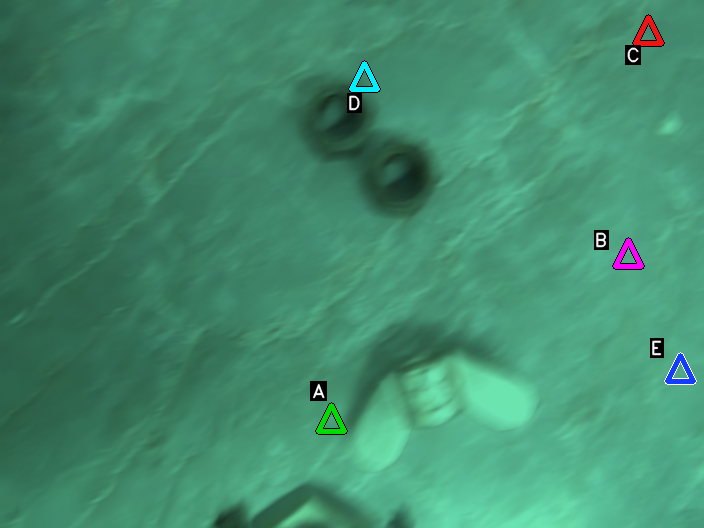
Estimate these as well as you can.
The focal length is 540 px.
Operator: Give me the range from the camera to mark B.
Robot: 189 mm
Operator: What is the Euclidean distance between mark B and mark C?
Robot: 75 mm
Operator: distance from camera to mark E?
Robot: 189 mm
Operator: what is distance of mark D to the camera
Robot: 182 mm
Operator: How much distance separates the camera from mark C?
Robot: 196 mm
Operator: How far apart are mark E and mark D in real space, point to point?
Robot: 137 mm
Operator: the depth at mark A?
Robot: 173 mm
